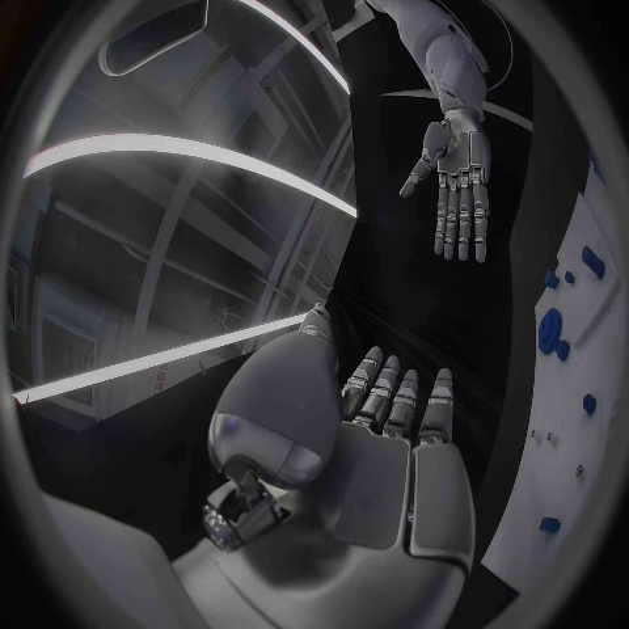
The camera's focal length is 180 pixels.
Estimate the true distance between the spot at (258, 220) and the spot at (181, 191). Roughly is fine. Answer: Around 1.0 m
Depth reading at the spot at (258, 220)? Roughly is fine. Answer: Around 2.1 m
Need depth of the spot at (181, 191) from the camera. Roughly is fine. Answer: Around 1.2 m
Need the closer of the spot at (258, 222) and the spot at (227, 372) to the camera. Answer: The spot at (227, 372)
I'm wondering how far the spot at (258, 222) is from the spot at (201, 212). Roughly is fine. Answer: Around 0.8 m
which one closer to camera, the spot at (244, 197) or the spot at (181, 169)? Answer: The spot at (181, 169)
I need the actual distance from the spot at (181, 169) to the spot at (227, 372), not the on-screen one. Roughly is fine. Answer: Around 1.5 m
